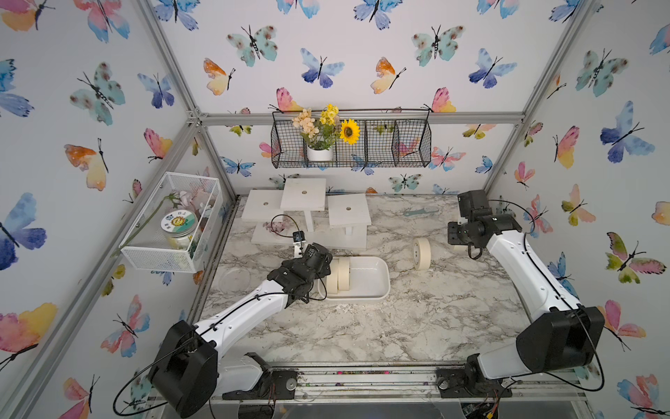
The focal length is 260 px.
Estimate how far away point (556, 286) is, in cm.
45.8
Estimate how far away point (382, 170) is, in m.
1.17
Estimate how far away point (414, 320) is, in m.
0.88
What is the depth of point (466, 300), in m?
0.92
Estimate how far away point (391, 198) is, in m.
1.23
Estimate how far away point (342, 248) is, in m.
1.05
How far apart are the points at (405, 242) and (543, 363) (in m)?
0.66
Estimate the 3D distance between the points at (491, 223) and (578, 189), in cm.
40.9
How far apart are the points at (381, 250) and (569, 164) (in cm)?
64.9
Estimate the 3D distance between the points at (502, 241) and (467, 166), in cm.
70.8
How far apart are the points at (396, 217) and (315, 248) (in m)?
0.60
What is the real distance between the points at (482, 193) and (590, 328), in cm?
33.1
